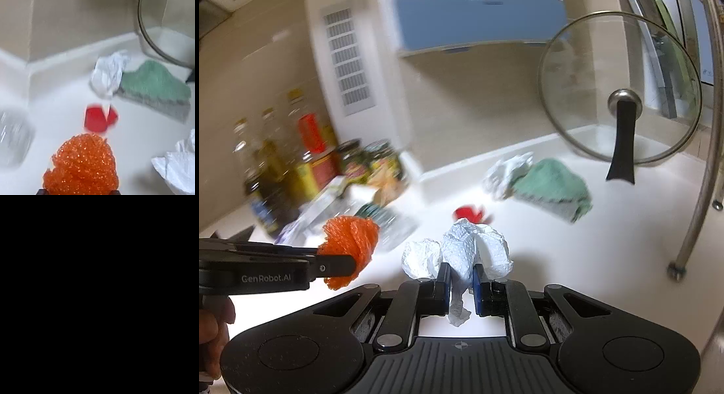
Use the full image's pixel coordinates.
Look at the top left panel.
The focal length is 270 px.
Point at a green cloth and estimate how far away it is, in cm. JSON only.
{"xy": [156, 84], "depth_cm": 41.1}
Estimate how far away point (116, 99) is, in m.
0.431
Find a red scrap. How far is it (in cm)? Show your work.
Location: (100, 117)
Edge pixels: (85, 118), (117, 120)
Span in pixels = √((117 - 85)² + (120 - 118)²) = 32 px
Real span ≈ 4.4 cm
Depth = focal length × real span / span in pixels = 270 × 4.4 / 32 = 37.1 cm
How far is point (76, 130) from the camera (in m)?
0.355
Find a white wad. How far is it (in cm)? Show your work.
Location: (109, 71)
Edge pixels: (94, 67), (121, 78)
Span in pixels = √((121 - 94)² + (78 - 67)²) = 29 px
Real span ≈ 4.5 cm
Depth = focal length × real span / span in pixels = 270 × 4.5 / 29 = 41.9 cm
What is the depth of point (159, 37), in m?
0.653
